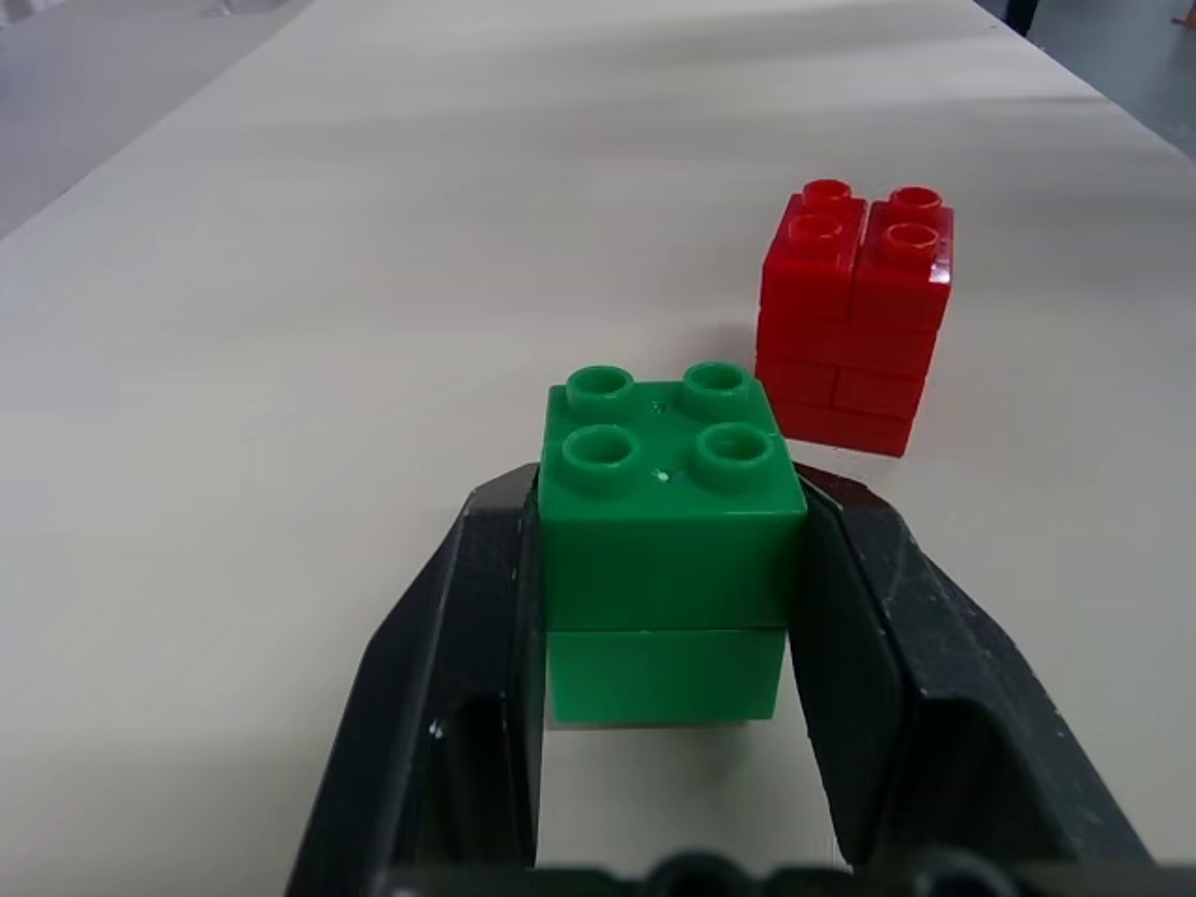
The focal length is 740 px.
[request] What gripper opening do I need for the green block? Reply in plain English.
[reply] Something like 0.029 m.
